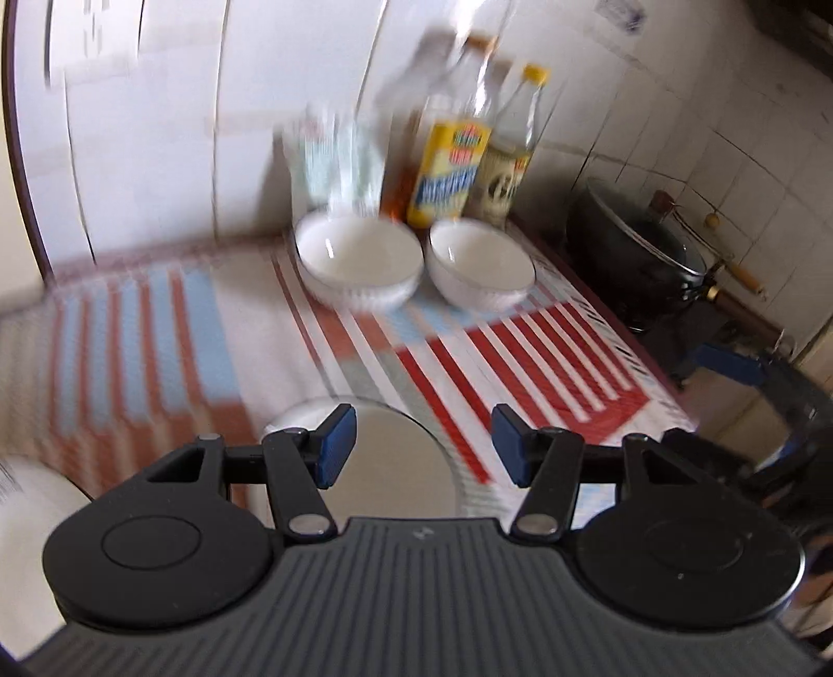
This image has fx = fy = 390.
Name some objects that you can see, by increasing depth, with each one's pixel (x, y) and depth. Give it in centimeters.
1. clear plastic bag: [335, 162]; 36.6 cm
2. bottle with yellow label: [457, 116]; 36.6 cm
3. white bowl: [353, 263]; 37.1 cm
4. glass bottle yellow cap: [535, 74]; 37.3 cm
5. white bowl: [474, 265]; 42.4 cm
6. white plate: [483, 255]; 42.5 cm
7. bottle with yellow label: [503, 164]; 43.9 cm
8. black wok: [642, 264]; 48.0 cm

